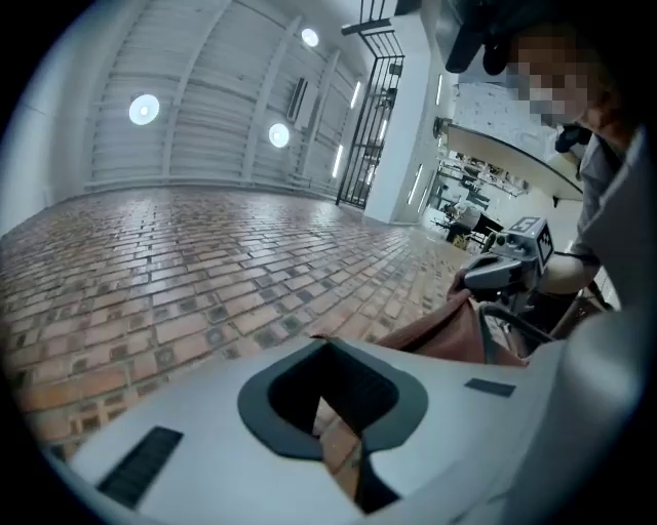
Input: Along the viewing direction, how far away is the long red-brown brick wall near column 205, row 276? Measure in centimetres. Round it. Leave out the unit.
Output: 41
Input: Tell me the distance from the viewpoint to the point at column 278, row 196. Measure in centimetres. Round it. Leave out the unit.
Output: 267
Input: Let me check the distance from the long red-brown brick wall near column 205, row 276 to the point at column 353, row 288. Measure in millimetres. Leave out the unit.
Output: 515
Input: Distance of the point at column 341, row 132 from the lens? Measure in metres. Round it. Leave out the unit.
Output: 4.85
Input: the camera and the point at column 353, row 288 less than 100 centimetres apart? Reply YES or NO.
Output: YES
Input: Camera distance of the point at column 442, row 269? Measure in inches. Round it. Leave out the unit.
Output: 48
